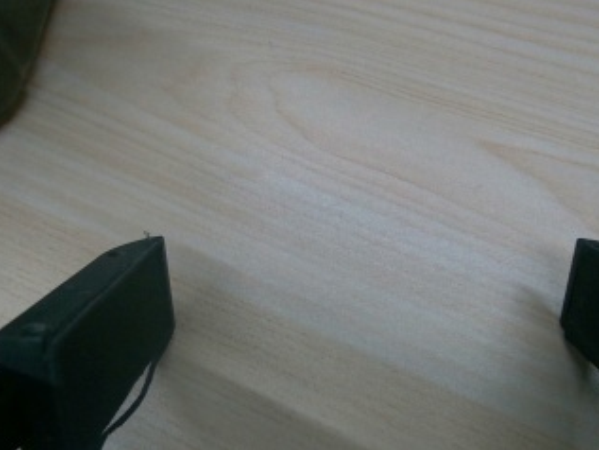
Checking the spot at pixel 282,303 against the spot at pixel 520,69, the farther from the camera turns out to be the spot at pixel 520,69.
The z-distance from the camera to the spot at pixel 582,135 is 0.118 m.
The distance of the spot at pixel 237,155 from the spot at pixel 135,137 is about 0.033 m.
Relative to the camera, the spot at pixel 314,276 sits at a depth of 0.104 m.
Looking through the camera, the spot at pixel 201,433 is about 0.090 m away.
